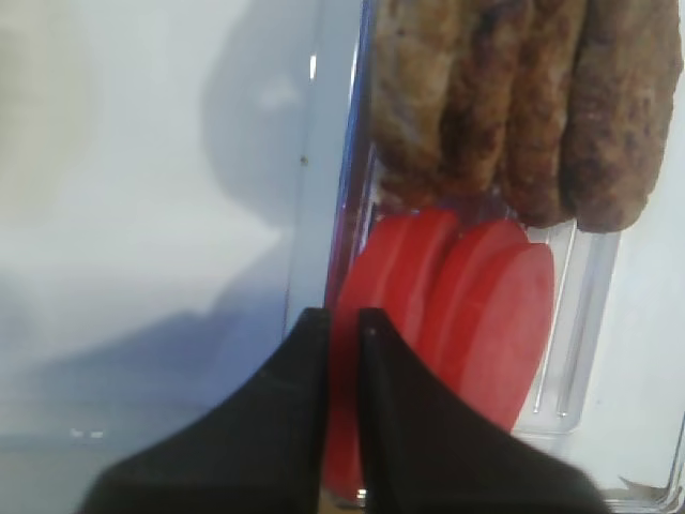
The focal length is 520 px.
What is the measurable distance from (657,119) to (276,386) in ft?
0.59

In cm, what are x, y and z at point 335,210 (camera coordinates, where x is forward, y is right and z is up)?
(18.7, -0.4, 1.1)

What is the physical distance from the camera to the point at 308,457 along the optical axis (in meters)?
0.07

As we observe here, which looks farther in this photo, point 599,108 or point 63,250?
point 63,250

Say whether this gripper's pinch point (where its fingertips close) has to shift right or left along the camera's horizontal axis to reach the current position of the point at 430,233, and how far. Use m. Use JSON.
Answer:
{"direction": "right", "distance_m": 0.024}

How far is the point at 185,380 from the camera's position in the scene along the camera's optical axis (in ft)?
0.60

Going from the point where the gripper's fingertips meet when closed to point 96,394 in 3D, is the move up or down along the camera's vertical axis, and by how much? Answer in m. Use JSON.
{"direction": "down", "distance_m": 0.026}

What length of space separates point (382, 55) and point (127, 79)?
0.10m

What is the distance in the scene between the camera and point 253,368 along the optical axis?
18.8cm

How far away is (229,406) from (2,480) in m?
0.15

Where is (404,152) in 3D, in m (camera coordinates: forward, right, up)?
(0.115, 0.013, 0.020)

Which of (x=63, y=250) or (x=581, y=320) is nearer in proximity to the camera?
(x=63, y=250)

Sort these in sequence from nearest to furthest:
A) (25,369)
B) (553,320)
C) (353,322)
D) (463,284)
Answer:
1. (353,322)
2. (463,284)
3. (25,369)
4. (553,320)

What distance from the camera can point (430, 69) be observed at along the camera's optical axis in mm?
102

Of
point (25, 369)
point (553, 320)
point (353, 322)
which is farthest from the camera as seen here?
point (553, 320)

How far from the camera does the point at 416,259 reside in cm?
13.9

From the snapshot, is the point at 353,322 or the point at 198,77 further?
the point at 198,77

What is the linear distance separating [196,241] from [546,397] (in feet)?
0.52

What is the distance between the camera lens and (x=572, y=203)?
16.3 centimetres

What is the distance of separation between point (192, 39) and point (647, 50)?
14.4 cm

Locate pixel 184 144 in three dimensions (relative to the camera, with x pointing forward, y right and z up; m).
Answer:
(0.173, -0.053, 0.032)

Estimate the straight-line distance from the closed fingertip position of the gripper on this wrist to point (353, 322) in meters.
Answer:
0.006

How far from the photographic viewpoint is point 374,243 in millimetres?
138

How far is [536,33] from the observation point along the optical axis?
129mm

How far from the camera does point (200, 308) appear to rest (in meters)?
0.18

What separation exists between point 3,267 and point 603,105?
0.602 feet

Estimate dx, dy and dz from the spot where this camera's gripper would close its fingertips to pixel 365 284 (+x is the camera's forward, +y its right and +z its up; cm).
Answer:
(0.8, 0.5, 1.4)
